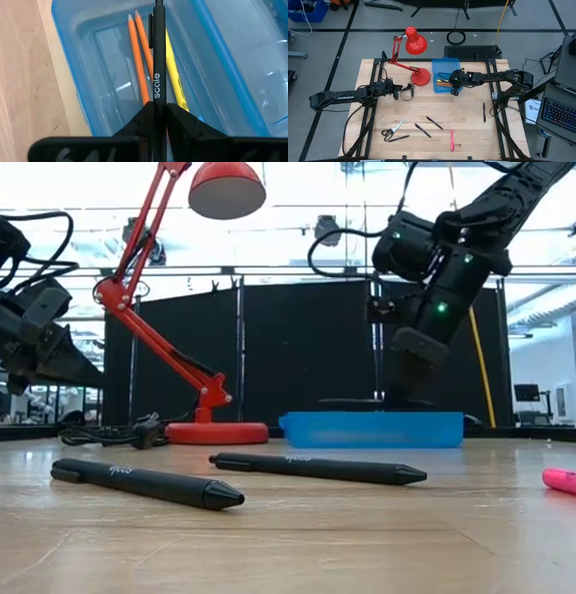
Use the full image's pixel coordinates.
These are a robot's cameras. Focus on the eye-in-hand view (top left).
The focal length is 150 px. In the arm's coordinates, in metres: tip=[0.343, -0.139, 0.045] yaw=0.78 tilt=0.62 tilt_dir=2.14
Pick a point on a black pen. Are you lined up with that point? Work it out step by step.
Black pen: pixel (157, 53)
Going straight down, the gripper lands at: (158, 106)
Offset right in the picture ≈ -0.004 m
Offset up in the picture ≈ 0.037 m
Picture right, in the arm's axes = (cos(yaw), sin(yaw)) = (cos(0.78), sin(0.78)) = (0.711, 0.703)
Picture up, in the arm's axes = (-sin(yaw), cos(yaw)) = (-0.703, 0.711)
Move = offset right × picture right + offset up × picture up = -0.004 × (0.711, 0.703) + 0.037 × (-0.703, 0.711) = (-0.029, 0.023) m
New position = tip + move = (0.343, -0.139) + (-0.029, 0.023) = (0.314, -0.116) m
Distance to move = √((-0.029)² + 0.023²) = 0.037 m
Lined up (within 0.02 m)? 0.037 ≥ 0.02, so no
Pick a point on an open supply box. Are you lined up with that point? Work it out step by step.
Open supply box: pixel (71, 53)
Going straight down, the gripper lands at: (158, 106)
Offset right in the picture ≈ -0.084 m
Offset up in the picture ≈ 0.059 m
Picture right, in the arm's axes = (cos(yaw), sin(yaw)) = (cos(0.78), sin(0.78)) = (0.711, 0.703)
Picture up, in the arm's axes = (-sin(yaw), cos(yaw)) = (-0.703, 0.711)
Move = offset right × picture right + offset up × picture up = -0.084 × (0.711, 0.703) + 0.059 × (-0.703, 0.711) = (-0.101, -0.017) m
New position = tip + move = (0.343, -0.139) + (-0.101, -0.017) = (0.242, -0.156) m
Distance to move = √((-0.101)² + (-0.017)²) = 0.102 m
Lined up (within 0.02 m)? 0.102 ≥ 0.02, so no
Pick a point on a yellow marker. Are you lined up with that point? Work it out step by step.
Yellow marker: pixel (173, 67)
Going straight down, the gripper lands at: (158, 106)
Offset right in the picture ≈ 0.027 m
Offset up in the picture ≈ 0.045 m
Picture right, in the arm's axes = (cos(yaw), sin(yaw)) = (cos(0.78), sin(0.78)) = (0.711, 0.703)
Picture up, in the arm's axes = (-sin(yaw), cos(yaw)) = (-0.703, 0.711)
Move = offset right × picture right + offset up × picture up = 0.027 × (0.711, 0.703) + 0.045 × (-0.703, 0.711) = (-0.012, 0.051) m
New position = tip + move = (0.343, -0.139) + (-0.012, 0.051) = (0.331, -0.088) m
Distance to move = √((-0.012)² + 0.051²) = 0.052 m
Lined up (within 0.02 m)? 0.052 ≥ 0.02, so no
